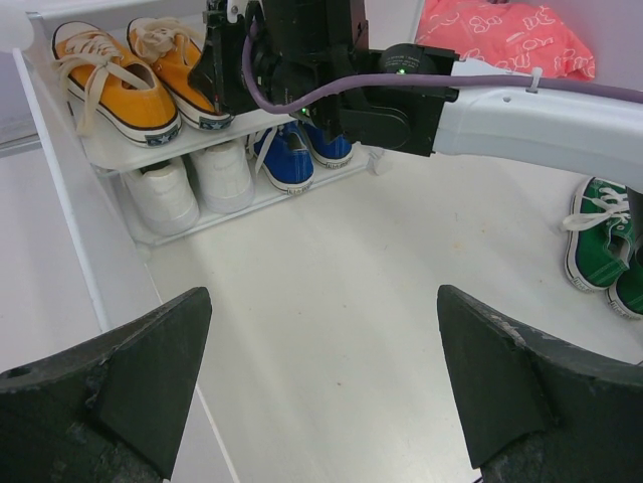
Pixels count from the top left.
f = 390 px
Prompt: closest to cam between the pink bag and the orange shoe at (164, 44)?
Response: The orange shoe.

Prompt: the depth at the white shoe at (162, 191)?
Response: Roughly 48.0 centimetres.

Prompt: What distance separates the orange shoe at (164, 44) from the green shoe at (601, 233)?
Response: Roughly 66.5 centimetres.

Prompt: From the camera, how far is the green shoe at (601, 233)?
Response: Roughly 59.1 centimetres.

